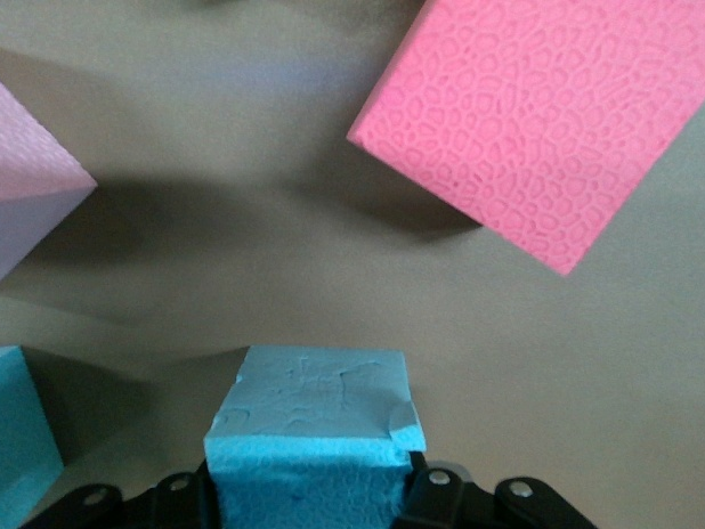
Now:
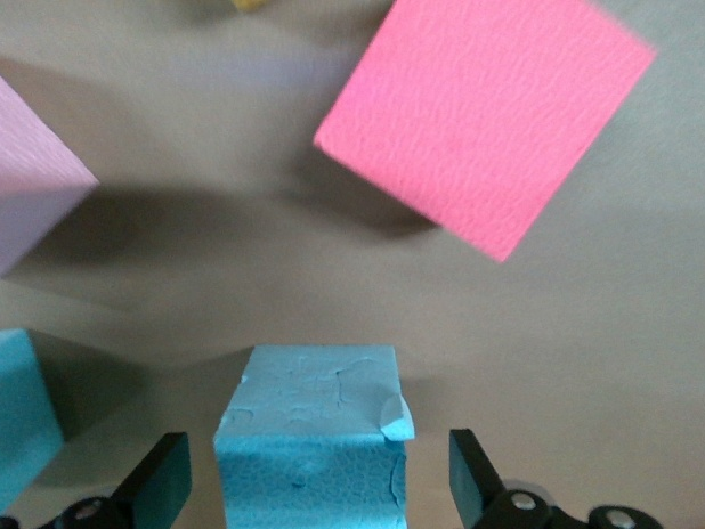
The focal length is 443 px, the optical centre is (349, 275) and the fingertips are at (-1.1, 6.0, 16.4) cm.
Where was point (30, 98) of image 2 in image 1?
[19, 92]
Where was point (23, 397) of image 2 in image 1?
[19, 420]
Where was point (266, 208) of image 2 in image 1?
[282, 210]
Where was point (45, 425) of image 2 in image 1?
[42, 449]
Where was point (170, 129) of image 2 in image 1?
[176, 125]
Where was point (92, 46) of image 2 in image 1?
[89, 32]
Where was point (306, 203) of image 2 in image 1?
[326, 205]
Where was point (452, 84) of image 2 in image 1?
[517, 70]
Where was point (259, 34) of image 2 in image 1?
[275, 17]
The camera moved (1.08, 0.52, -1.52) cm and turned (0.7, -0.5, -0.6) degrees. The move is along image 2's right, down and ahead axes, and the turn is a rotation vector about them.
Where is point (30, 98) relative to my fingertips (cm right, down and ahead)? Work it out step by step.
Match in image 1: (19, 92)
Lens distortion: small
Without the rotation = (19, 92) rotated by (-0.7, 0.5, 0.6) degrees = (28, 96)
Parallax in x = 28 − 30 = -2 px, too small to triangulate
Depth by eye ≈ 15.9 cm
Right of the camera ≈ -11.6 cm
Down from the camera ≈ -6.4 cm
From the fingertips = (right, down, depth) − fingertips = (-11.6, -6.4, 15.9) − (-1.1, 6.0, 16.4) = (-10.5, -12.4, -0.5) cm
Is that point where the fingertips would close? no
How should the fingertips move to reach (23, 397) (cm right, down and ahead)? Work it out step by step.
Match in image 1: (19, 420)
Lens distortion: small
Without the rotation = (19, 420) rotated by (-0.7, 0.5, 0.6) degrees = (22, 422)
Parallax in y = 422 − 397 = 25 px
Pixels from centre = 422 − 275 = 147 px
Depth = (focal length × move down − pixels from centre × move ahead) / parallax = (443 × 0.52 − 147 × (-1.52)) / 25 = (230.36 − (-223.44)) / 25 = 453.8 / 25 = 18.2 cm
Right of the camera ≈ -13.6 cm
Down from the camera ≈ 5.1 cm
From the fingertips = (right, down, depth) − fingertips = (-13.6, 5.1, 18.2) − (-1.1, 6.0, 16.4) = (-12.5, -0.9, 1.8) cm
Is that point where the fingertips would close? no
